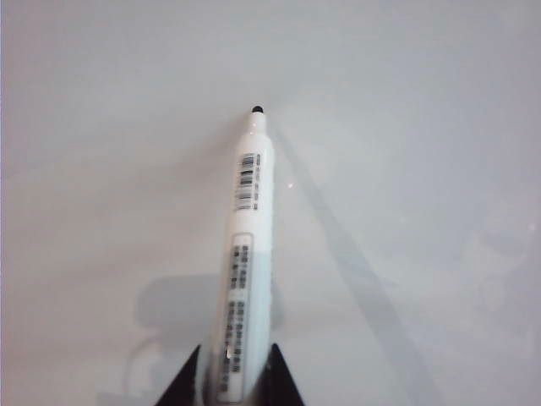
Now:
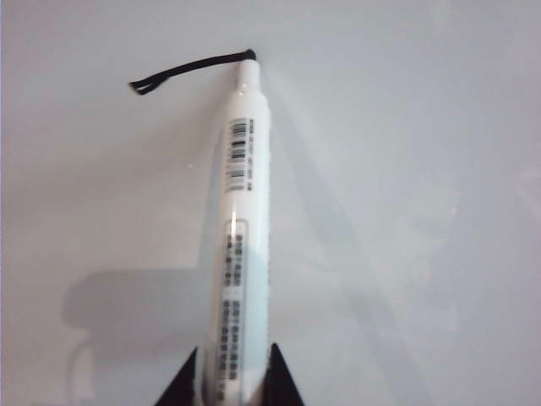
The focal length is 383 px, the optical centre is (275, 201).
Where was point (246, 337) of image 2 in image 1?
moved
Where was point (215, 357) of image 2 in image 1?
on the gripper
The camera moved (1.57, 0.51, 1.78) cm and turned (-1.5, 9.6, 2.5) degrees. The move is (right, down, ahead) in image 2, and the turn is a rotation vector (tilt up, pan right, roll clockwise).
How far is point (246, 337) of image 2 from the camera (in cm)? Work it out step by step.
Match in image 1: it moved, so can't triangulate
Depth by eye ≈ 9.4 cm
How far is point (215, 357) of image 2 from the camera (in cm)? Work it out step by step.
Match in image 1: it moves with the camera, so can't triangulate
Depth by eye ≈ 9.0 cm
